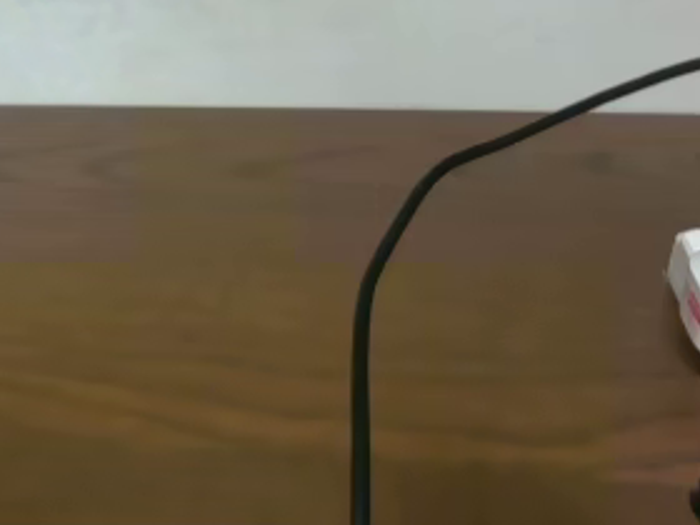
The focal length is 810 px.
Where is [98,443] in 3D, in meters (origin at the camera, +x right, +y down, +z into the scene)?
(-0.104, 0.075, 0.332)

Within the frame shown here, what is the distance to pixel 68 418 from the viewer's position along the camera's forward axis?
345mm

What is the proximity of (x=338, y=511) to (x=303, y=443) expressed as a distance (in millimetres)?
37

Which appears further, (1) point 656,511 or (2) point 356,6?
(2) point 356,6

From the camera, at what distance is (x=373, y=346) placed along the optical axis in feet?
1.250

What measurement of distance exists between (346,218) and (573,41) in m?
0.239

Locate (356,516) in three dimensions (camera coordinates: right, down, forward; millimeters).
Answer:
(2, 92, 301)

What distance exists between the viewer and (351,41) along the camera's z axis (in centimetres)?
60.1

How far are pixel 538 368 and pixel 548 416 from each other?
1.12 inches

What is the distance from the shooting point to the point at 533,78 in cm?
60.6

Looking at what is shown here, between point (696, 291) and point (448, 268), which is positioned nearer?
point (696, 291)

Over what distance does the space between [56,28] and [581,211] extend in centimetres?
41.4

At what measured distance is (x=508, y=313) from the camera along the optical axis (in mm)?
398

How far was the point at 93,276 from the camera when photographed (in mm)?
433

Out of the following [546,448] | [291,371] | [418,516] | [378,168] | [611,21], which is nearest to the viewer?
[418,516]

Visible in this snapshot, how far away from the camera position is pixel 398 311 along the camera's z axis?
0.402m

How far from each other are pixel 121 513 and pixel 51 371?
95 mm

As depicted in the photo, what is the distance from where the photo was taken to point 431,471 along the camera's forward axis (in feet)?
1.048

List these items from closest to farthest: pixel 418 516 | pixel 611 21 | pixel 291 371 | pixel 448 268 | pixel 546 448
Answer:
1. pixel 418 516
2. pixel 546 448
3. pixel 291 371
4. pixel 448 268
5. pixel 611 21

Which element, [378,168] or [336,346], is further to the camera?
[378,168]

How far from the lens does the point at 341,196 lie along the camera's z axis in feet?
1.639

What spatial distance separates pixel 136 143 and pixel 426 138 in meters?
0.206

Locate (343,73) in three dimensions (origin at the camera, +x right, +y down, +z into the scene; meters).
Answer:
(-0.006, -0.144, 0.614)
